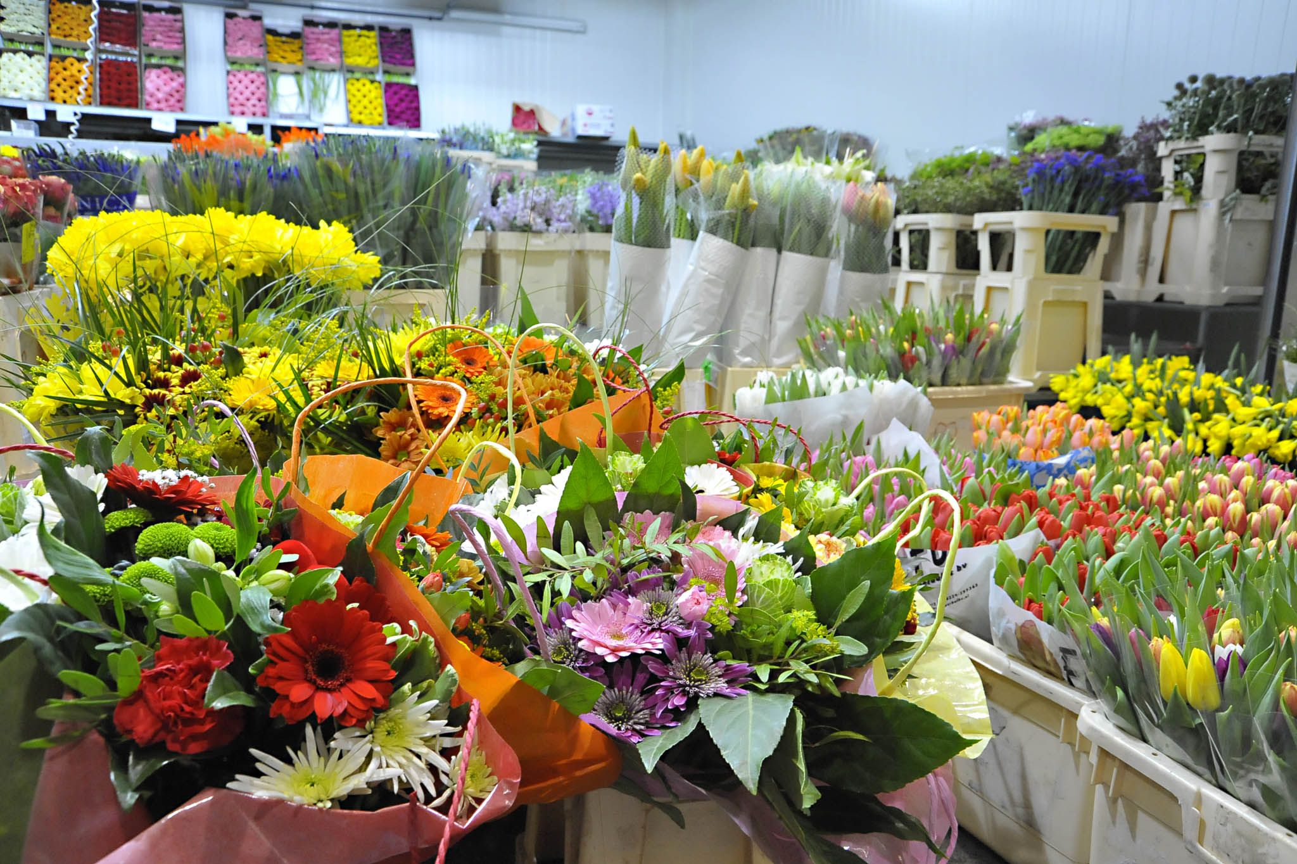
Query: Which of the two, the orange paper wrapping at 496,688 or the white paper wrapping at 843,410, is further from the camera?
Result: The white paper wrapping sits farther back.
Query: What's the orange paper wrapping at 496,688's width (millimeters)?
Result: I'd say 310 millimeters.
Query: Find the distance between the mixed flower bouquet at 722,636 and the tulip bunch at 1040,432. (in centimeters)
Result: Somewhere around 136.4 centimeters.
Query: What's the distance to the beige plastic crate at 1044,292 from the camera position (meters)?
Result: Roughly 3.192 meters from the viewpoint.
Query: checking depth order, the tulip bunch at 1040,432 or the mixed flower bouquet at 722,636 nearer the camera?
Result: The closer one is the mixed flower bouquet.
